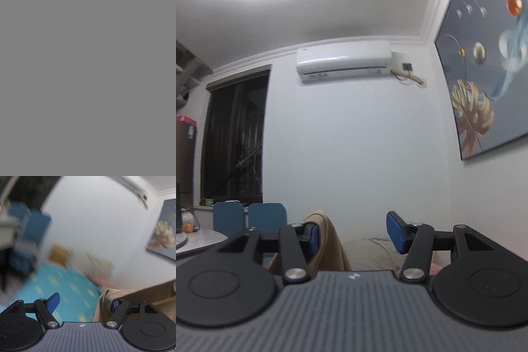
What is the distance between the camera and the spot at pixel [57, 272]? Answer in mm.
About 994 millimetres
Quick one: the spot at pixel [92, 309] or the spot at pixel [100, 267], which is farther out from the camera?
The spot at pixel [100, 267]
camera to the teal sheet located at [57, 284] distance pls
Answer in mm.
About 807 millimetres
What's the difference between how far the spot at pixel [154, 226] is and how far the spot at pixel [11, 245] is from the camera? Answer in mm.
About 526 millimetres
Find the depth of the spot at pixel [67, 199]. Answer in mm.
About 1154 millimetres
